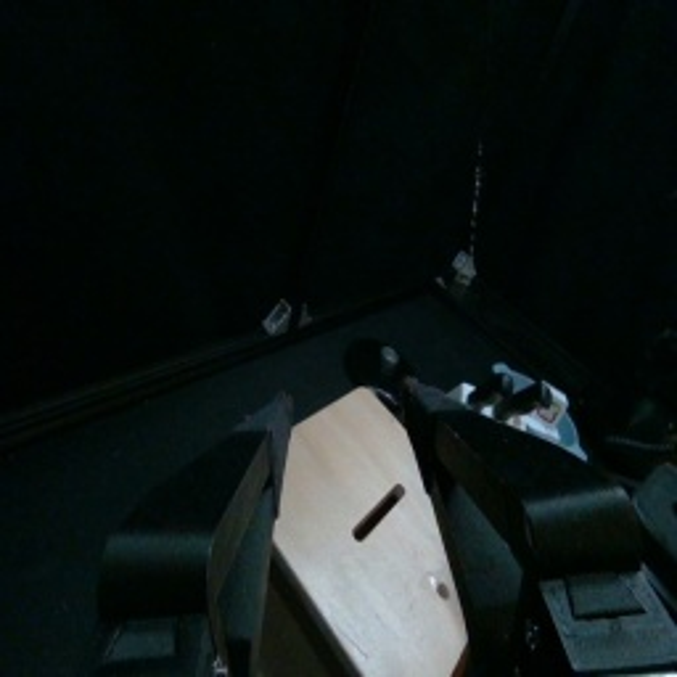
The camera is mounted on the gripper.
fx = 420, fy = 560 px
Input: What is the Euclidean distance between the spot at pixel (85, 313) and the spot at pixel (88, 551)? Use inches.
Output: 6.0
Input: Depth reading at the wooden board at (368, 530)? Use inches.
Output: 10.5
Input: Find the real distance, not the image one, between the spot at pixel (649, 157) and the wooden board at (368, 530). Use inches.
Output: 30.5
Input: Out of the spot at pixel (183, 358) and the spot at pixel (649, 157), which is closer in?
Output: spot at pixel (183, 358)
